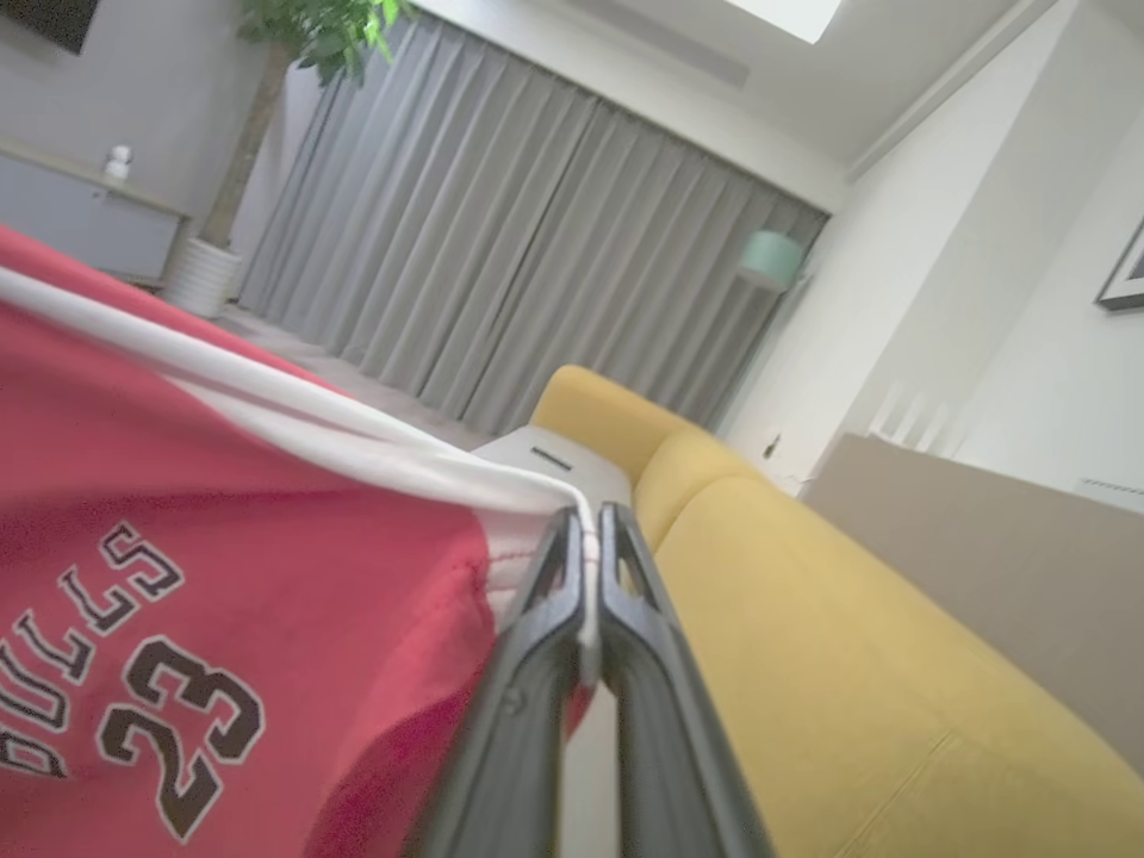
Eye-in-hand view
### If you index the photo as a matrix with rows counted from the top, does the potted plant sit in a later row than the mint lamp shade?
no

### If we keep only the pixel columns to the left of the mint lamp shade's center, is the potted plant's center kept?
yes

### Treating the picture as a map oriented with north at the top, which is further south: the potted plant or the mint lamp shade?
the mint lamp shade

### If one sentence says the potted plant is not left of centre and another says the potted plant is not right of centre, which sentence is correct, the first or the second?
the second

